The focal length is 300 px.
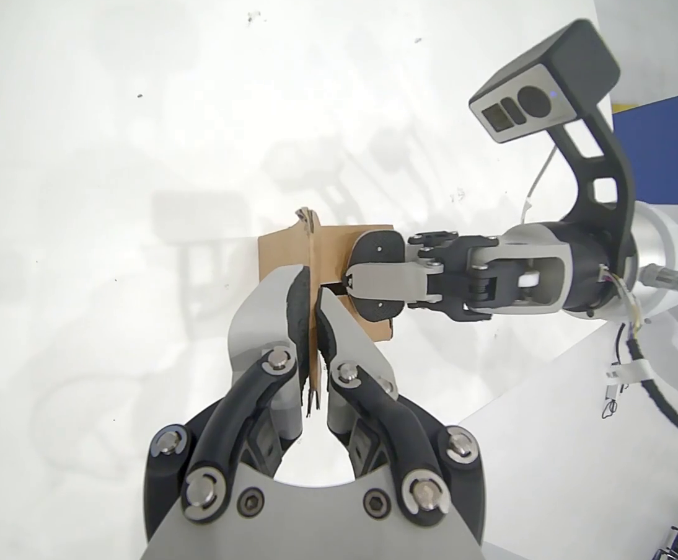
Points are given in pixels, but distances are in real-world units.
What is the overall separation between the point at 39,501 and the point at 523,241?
37.5 cm

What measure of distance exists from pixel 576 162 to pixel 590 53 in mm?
70

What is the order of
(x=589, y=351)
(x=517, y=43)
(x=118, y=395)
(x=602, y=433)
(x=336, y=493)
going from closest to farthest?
(x=336, y=493) < (x=118, y=395) < (x=517, y=43) < (x=589, y=351) < (x=602, y=433)

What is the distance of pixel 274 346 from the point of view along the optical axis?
0.270 ft

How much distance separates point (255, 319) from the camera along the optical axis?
86mm

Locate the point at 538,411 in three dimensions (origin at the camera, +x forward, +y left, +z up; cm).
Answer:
(181.4, -121.8, -79.7)

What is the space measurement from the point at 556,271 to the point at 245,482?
0.179 metres

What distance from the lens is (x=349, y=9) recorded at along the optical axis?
0.280 m

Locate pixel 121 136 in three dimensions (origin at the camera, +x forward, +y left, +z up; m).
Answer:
(0.198, 0.155, 0.104)

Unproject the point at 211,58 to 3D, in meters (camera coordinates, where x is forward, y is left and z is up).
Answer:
(0.226, 0.099, 0.174)

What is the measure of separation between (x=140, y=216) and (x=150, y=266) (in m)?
0.037

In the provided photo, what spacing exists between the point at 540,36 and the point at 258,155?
0.441m

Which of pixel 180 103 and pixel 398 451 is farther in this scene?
pixel 180 103

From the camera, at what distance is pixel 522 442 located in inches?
69.73

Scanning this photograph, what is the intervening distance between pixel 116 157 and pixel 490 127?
0.819 ft

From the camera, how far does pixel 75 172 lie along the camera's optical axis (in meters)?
0.185

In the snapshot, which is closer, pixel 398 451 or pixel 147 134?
pixel 398 451

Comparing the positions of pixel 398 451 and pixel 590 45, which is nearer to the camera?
pixel 398 451

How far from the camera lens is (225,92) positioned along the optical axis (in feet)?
0.762

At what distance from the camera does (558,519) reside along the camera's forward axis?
207.3 centimetres

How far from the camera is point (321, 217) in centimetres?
27.8

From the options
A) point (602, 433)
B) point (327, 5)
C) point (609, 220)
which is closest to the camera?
point (609, 220)

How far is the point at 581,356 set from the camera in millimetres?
1969
